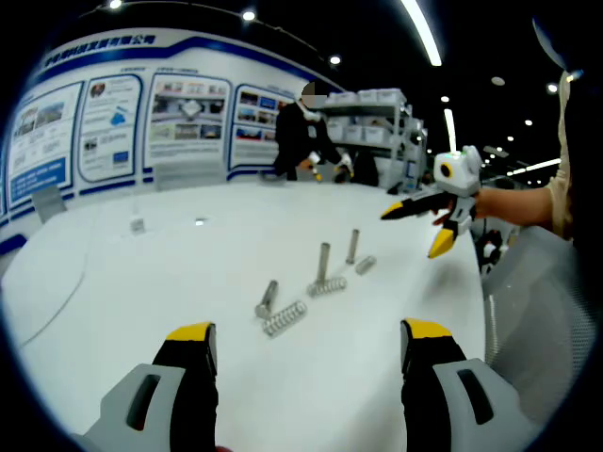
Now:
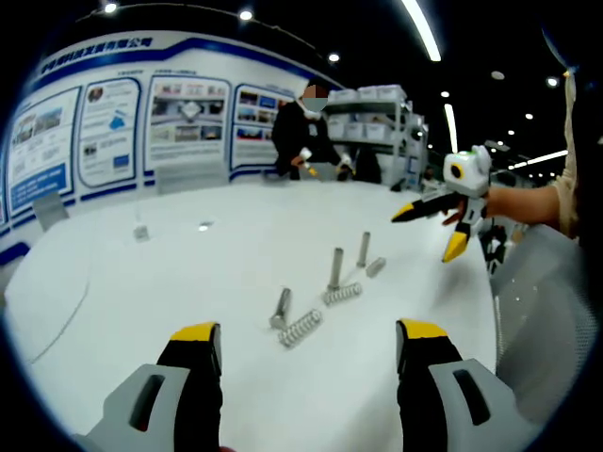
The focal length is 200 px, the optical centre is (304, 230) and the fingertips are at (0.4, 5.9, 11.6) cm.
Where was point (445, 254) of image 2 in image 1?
[431, 250]
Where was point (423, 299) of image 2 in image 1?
[412, 296]
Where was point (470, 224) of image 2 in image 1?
[458, 222]
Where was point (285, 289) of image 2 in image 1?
[272, 281]
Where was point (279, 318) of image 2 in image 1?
[264, 308]
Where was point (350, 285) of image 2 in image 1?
[335, 279]
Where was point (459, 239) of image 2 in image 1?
[445, 236]
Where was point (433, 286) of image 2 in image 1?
[422, 284]
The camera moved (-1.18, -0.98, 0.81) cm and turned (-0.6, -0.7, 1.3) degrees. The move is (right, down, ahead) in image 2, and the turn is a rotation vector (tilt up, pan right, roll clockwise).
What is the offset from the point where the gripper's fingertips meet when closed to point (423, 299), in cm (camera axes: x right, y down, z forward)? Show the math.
Same point in image 1: (412, 296)
Lens distortion: too large to triangulate
Depth by eye ≈ 23.1 cm
Right of the camera ≈ 16.6 cm
Down from the camera ≈ 9.6 cm
Offset = (right, down, depth) − fingertips = (16.6, 9.6, 23.1) − (0.4, 5.9, 11.6) = (16.2, 3.7, 11.5) cm
Would the fingertips close on that exact spot? no
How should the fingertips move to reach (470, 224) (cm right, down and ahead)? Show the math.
Same point in image 1: (458, 222)
Lens distortion: too large to triangulate
Depth by eye ≈ 20.6 cm
Right of the camera ≈ 23.0 cm
Down from the camera ≈ -0.9 cm
Offset = (right, down, depth) − fingertips = (23.0, -0.9, 20.6) − (0.4, 5.9, 11.6) = (22.6, -6.8, 9.0) cm
Would the fingertips close on that exact spot? no
